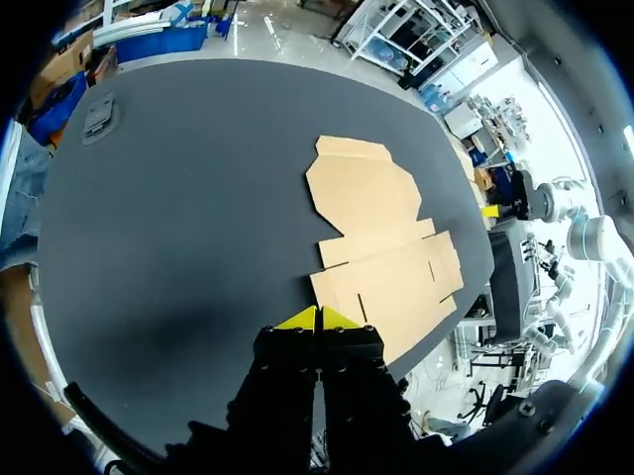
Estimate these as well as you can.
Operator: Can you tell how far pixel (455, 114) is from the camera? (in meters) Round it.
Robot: 2.69 m
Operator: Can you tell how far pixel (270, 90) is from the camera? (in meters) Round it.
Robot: 0.32 m
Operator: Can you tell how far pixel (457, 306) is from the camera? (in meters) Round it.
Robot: 0.39 m
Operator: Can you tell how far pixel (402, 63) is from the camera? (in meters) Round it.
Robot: 2.24 m
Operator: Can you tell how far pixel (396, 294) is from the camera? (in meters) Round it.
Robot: 0.31 m
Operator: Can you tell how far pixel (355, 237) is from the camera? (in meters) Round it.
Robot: 0.31 m
